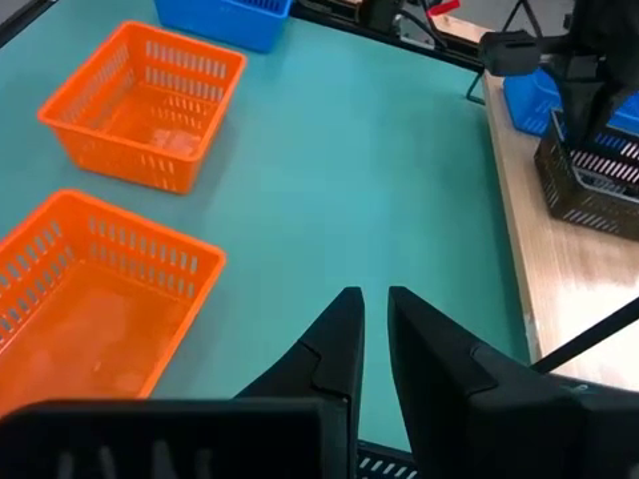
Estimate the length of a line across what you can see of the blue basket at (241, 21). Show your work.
Real span ≈ 13.4 cm
Edge pixels: (167, 25), (282, 25)
Span in the image = 282 - 167 = 115 px
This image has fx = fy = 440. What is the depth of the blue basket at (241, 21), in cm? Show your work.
Distance from the camera = focal length * real span / span in the image = 440 * 13.4 / 115 = 51.3 cm
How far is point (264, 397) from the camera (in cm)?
5.6
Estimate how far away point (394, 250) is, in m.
0.380
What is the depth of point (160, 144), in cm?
38.2
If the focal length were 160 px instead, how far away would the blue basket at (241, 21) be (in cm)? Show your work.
Distance from the camera = focal length * real span / span in the image = 160 * 13.4 / 115 = 18.6 cm
